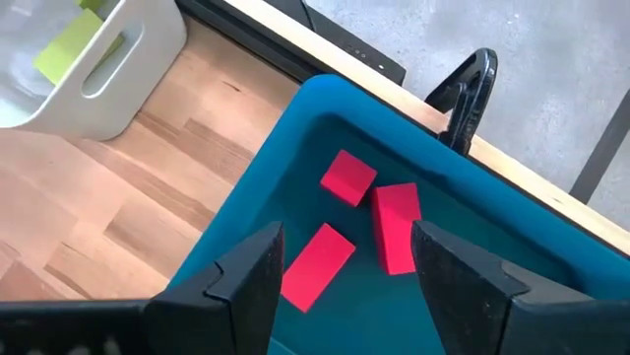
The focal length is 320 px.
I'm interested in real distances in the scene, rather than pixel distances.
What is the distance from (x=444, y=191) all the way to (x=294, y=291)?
5.45 inches

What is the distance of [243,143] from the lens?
26.0 centimetres

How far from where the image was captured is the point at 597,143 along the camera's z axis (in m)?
1.109

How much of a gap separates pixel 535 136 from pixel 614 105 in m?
0.319

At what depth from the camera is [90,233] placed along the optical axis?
0.251 meters

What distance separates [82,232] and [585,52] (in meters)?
1.531

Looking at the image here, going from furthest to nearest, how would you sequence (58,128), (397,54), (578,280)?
(397,54)
(578,280)
(58,128)

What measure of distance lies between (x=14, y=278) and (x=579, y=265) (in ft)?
1.407

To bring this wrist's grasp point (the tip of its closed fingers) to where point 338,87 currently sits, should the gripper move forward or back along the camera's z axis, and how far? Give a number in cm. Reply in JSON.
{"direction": "forward", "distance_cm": 9.2}

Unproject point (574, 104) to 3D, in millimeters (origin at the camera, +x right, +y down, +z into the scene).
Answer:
(897, -263, 1121)

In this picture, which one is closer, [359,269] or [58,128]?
[58,128]

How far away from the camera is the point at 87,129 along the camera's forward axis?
0.731 ft

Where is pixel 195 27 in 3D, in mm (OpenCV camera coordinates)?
(-106, -127, 266)

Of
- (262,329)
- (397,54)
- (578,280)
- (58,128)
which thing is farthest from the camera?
(397,54)

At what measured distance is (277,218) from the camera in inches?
9.93

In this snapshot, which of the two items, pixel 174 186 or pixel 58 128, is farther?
pixel 174 186

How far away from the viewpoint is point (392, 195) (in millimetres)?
224

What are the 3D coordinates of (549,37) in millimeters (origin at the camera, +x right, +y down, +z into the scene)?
(826, -507, 1143)

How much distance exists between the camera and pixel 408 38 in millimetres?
1122

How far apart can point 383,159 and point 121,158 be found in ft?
0.693

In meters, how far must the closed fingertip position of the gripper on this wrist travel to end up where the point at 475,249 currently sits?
0.040

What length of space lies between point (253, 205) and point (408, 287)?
0.137 m

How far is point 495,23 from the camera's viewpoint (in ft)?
3.739

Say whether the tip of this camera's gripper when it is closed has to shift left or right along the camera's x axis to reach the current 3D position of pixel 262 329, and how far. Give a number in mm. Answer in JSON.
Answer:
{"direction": "left", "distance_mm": 25}

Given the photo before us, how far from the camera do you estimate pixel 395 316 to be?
250 mm

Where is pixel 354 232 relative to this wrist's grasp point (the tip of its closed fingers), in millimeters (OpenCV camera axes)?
(16, 24, 144)

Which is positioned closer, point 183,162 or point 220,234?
point 220,234
